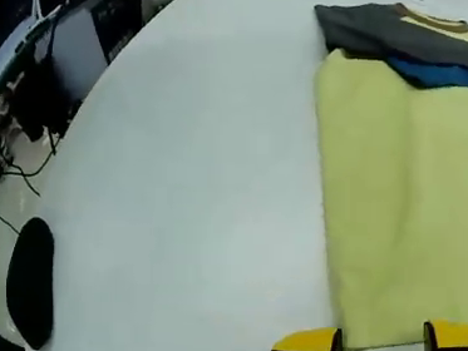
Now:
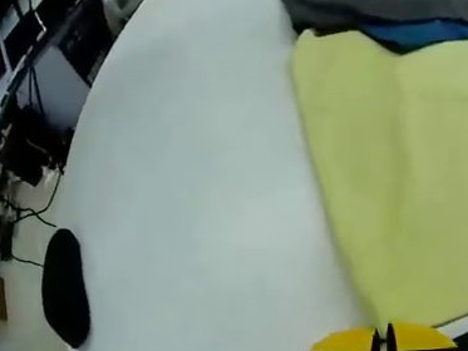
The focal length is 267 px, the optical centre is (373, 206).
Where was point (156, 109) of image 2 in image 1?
[166, 98]
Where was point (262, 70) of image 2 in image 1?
[285, 85]
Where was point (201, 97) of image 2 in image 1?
[217, 97]
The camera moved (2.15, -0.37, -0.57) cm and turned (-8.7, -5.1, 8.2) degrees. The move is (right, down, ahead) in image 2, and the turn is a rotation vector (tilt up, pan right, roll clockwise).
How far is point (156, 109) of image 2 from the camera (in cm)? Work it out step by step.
Match in image 1: (166, 98)
Lens distortion: too large to triangulate
Depth ≈ 16.7 cm
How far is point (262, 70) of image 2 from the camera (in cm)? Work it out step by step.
Match in image 1: (285, 85)
Lens distortion: too large to triangulate
Depth ≈ 18.6 cm
